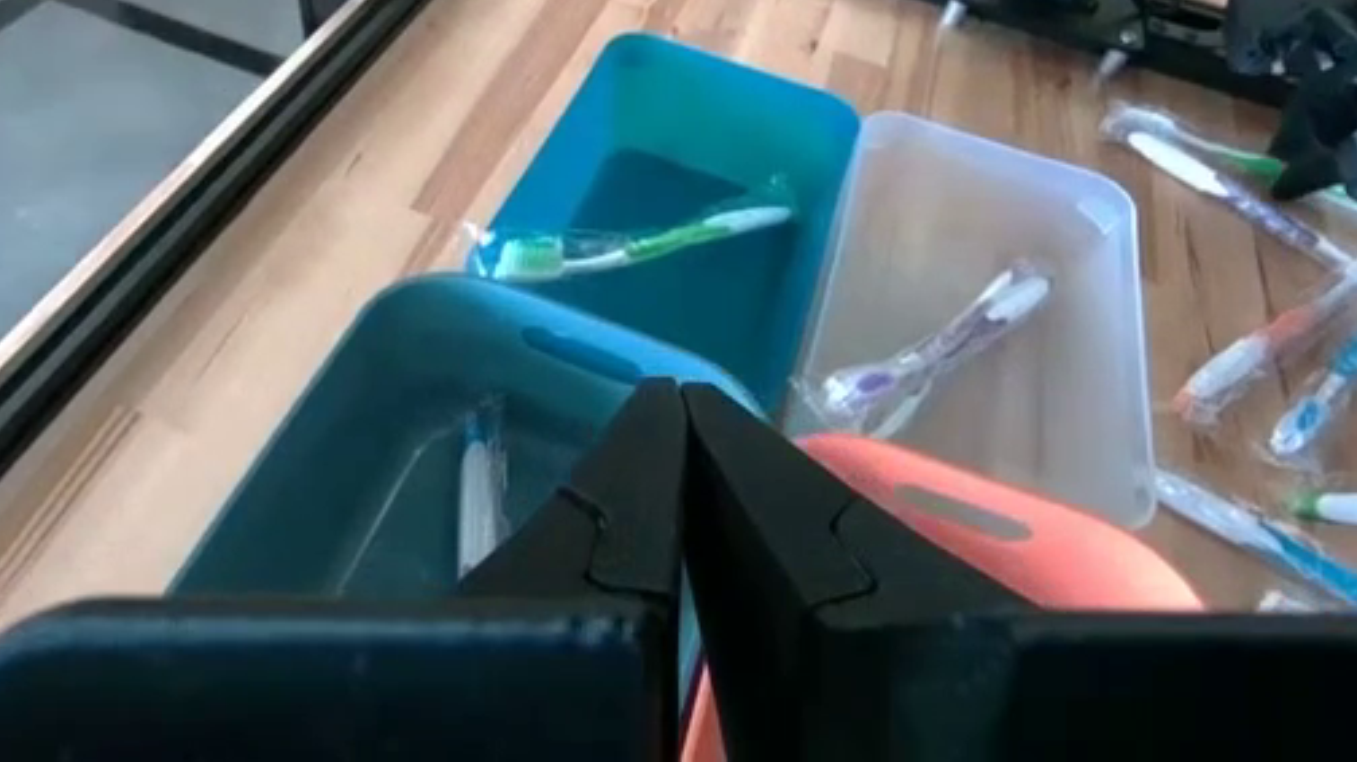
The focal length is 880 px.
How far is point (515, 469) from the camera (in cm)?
33.8
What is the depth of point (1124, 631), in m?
0.035
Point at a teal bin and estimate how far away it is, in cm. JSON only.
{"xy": [332, 529], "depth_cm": 30.8}
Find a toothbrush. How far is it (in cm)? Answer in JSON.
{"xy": [534, 259], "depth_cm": 33.6}
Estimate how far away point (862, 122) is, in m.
0.400
